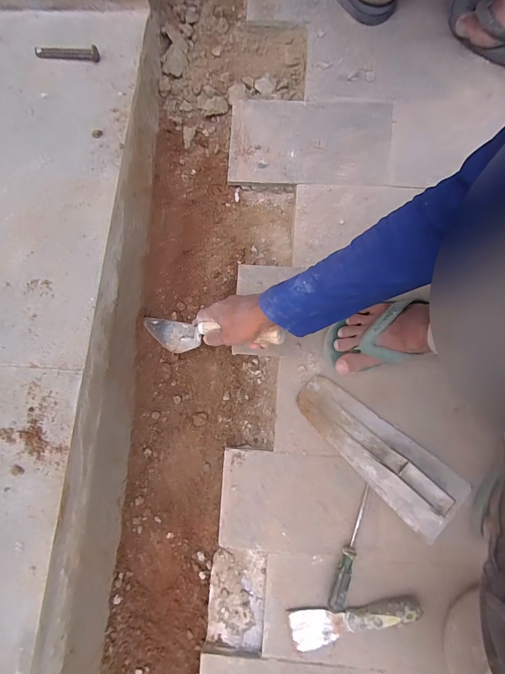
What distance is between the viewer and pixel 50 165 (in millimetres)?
502

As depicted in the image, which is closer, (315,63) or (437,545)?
(437,545)

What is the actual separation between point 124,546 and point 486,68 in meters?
1.024

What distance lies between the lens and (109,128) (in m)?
0.512

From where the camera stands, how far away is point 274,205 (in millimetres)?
615

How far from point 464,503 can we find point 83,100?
84.9cm

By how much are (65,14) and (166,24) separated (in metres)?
0.162

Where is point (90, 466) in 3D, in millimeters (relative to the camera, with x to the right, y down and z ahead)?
(-221, 177, 451)

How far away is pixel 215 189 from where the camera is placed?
24.34 inches

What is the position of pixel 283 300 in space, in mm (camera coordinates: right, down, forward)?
(36, -41, 384)

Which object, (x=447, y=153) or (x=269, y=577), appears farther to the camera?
(x=447, y=153)

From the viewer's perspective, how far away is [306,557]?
514 mm

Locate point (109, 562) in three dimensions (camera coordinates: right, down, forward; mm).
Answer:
(-227, 357, 521)

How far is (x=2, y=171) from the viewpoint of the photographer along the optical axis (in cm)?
49.3

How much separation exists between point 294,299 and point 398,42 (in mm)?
563

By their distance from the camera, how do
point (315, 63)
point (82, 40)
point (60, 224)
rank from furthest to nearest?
1. point (315, 63)
2. point (82, 40)
3. point (60, 224)

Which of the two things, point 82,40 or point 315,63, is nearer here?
point 82,40

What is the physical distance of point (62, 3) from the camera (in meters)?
0.554

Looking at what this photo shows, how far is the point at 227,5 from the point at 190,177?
1.091 ft

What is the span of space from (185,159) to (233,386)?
429 mm

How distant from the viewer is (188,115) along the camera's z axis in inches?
24.61

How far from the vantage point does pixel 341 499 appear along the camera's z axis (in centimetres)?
52.3

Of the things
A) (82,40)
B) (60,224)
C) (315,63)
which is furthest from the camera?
(315,63)
